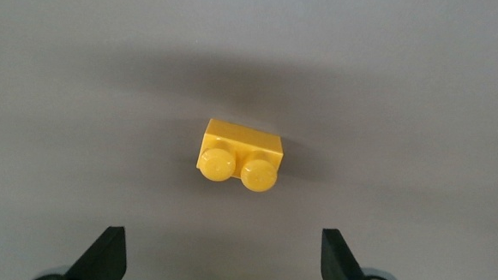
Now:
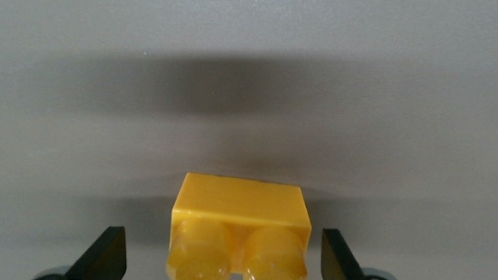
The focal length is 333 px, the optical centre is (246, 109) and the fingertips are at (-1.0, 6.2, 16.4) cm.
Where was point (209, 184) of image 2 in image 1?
[225, 125]
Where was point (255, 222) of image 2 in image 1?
[251, 147]
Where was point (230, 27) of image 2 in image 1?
[250, 32]
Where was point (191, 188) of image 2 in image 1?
[214, 126]
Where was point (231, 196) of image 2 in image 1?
[237, 133]
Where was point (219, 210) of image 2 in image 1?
[230, 138]
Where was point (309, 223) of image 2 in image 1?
[281, 153]
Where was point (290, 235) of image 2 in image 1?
[269, 157]
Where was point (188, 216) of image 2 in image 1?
[212, 137]
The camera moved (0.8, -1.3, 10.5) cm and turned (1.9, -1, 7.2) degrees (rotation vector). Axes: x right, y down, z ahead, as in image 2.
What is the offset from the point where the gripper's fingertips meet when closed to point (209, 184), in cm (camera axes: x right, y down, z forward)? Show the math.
Match in image 1: (225, 125)
Lens distortion: small
With the camera's turn undone = (225, 125) rotated by (-1.9, 1, -7.2) degrees = (234, 138)
Disparity in y = 138 - 184 = -46 px
Pixels from centre = 138 - 109 = 29 px
Depth = (focal length * move down - pixels from centre * move ahead) / disparity = (333 * (-1.3) - 29 * 10.5) / (-46) = (-432.9 - 304.5) / (-46) = -737.4 / (-46) = 16.0 cm
Right of the camera = (x - centre x) * depth / focal length = (209 - 246) * 16.0 / 333 = -1.8 cm
Down from the camera = (y - centre y) * depth / focal length = (184 - 109) * 16.0 / 333 = 3.6 cm
From the fingertips = (right, down, depth) - fingertips = (-1.8, 3.6, 16.0) - (-1.0, 6.2, 16.4) = (-0.8, -2.6, -0.4) cm
Between the fingers? no
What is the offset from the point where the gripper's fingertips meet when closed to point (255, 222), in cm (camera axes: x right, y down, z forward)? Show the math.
Match in image 1: (251, 147)
Lens distortion: small
With the camera's turn undone = (251, 147) rotated by (-1.9, 1, -7.2) degrees = (262, 157)
Disparity in y = 157 - 222 = -65 px
Pixels from centre = 157 - 109 = 48 px
Depth = (focal length * move down - pixels from centre * move ahead) / disparity = (333 * (-1.3) - 48 * 10.5) / (-65) = (-432.9 - 504) / (-65) = -936.9 / (-65) = 14.4 cm
Right of the camera = (x - centre x) * depth / focal length = (255 - 246) * 14.4 / 333 = 0.4 cm
Down from the camera = (y - centre y) * depth / focal length = (222 - 109) * 14.4 / 333 = 4.9 cm
From the fingertips = (right, down, depth) - fingertips = (0.4, 4.9, 14.4) - (-1.0, 6.2, 16.4) = (1.4, -1.3, -2.0) cm
Between the fingers? maybe
